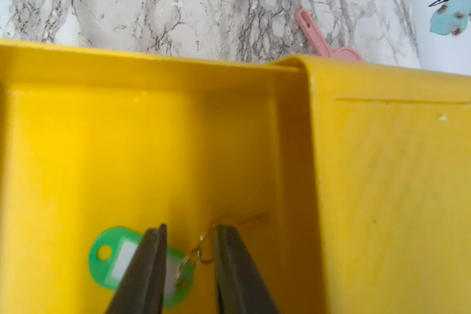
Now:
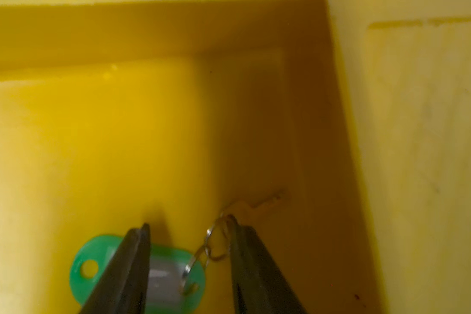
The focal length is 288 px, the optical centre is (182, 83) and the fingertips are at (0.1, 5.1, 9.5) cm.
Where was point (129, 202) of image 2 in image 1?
[142, 203]
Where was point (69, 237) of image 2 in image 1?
[91, 224]
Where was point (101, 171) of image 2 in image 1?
[124, 176]
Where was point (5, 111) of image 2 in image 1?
[57, 115]
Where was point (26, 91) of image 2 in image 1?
[75, 102]
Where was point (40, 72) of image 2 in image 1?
[88, 90]
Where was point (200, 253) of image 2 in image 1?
[193, 254]
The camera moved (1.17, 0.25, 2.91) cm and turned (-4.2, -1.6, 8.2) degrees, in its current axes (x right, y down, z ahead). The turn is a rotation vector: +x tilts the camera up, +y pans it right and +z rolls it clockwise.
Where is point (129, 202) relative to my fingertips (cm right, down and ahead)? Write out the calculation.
In image 1: (142, 203)
Lens distortion: small
With the camera's turn undone = (142, 203) rotated by (4.2, 1.6, -8.2) degrees = (167, 182)
Parallax in x = 167 − 129 = 38 px
Pixels from centre = 167 − 182 = -15 px
Depth = (focal length × move right − pixels from centre × move ahead) ÷ parallax = (288 × 1.17 − (-15) × 2.91) ÷ 38 = (336.96 − (-43.65)) ÷ 38 = 380.61 ÷ 38 = 10.0 cm
Right of the camera ≈ -1.8 cm
Down from the camera ≈ 3.9 cm
Offset = (right, down, depth) − fingertips = (-1.8, 3.9, 10.0) − (0.1, 5.1, 9.5) = (-1.9, -1.2, 0.5) cm
Would the fingertips close on that exact spot? maybe
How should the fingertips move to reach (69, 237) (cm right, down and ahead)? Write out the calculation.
In image 1: (91, 224)
Lens distortion: small
With the camera's turn undone = (91, 224) rotated by (4.2, 1.6, -8.2) degrees = (121, 208)
Parallax in x = 121 − 69 = 52 px
Pixels from centre = 121 − 182 = -61 px
Depth = (focal length × move right − pixels from centre × move ahead) ÷ parallax = (288 × 1.17 − (-61) × 2.91) ÷ 52 = (336.96 − (-177.51)) ÷ 52 = 514.47 ÷ 52 = 9.9 cm
Right of the camera ≈ -3.9 cm
Down from the camera ≈ 5.0 cm
Offset = (right, down, depth) − fingertips = (-3.9, 5.0, 9.9) − (0.1, 5.1, 9.5) = (-4.0, -0.1, 0.4) cm
Would the fingertips close on that exact spot? maybe
